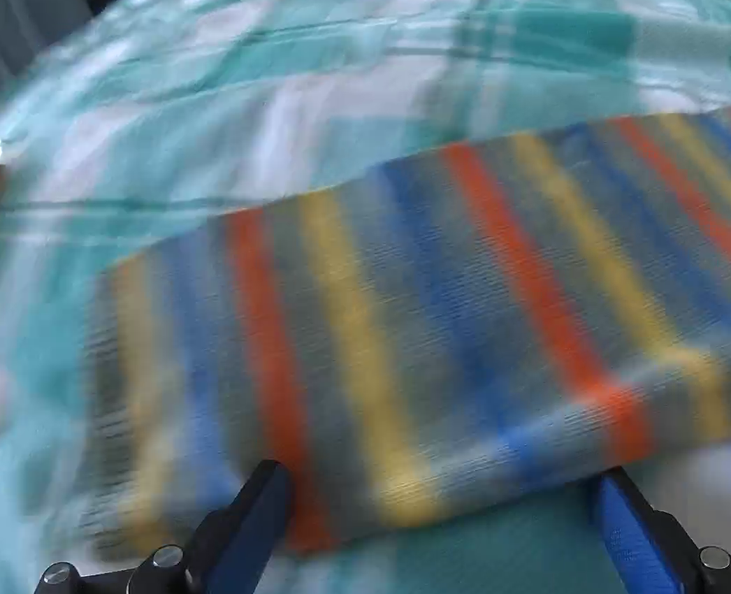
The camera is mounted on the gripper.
Query: Do you think pixel (330, 408) or pixel (599, 432) is closer to the camera?
Result: pixel (599, 432)
Query: Report the depth value at pixel (639, 390). In cm, please.
Result: 8.5
Query: Is it pixel (265, 523) or pixel (199, 117) that's farther from the camera?
Result: pixel (199, 117)
